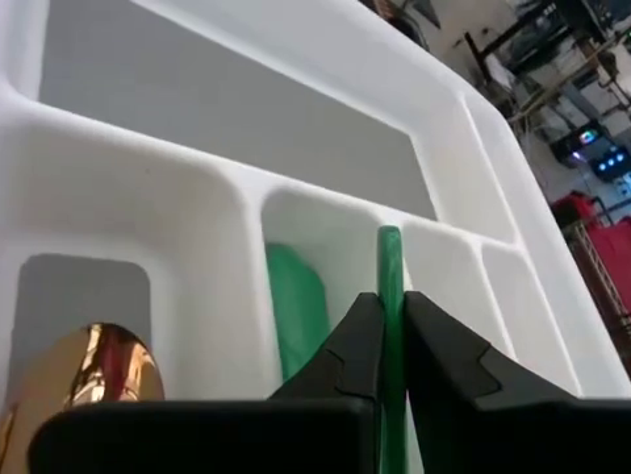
The estimated depth of the green handle at pixel x=388, y=285 from the camera is 0.10 meters.
The estimated depth of the point at x=167, y=52 from the camera is 0.18 meters.
The estimated depth of the point at x=590, y=21 from the camera is 3.17 meters.
The estimated depth of the point at x=197, y=349 from the camera is 0.11 meters.
The estimated depth of the point at x=351, y=202 from the camera is 0.15 meters.
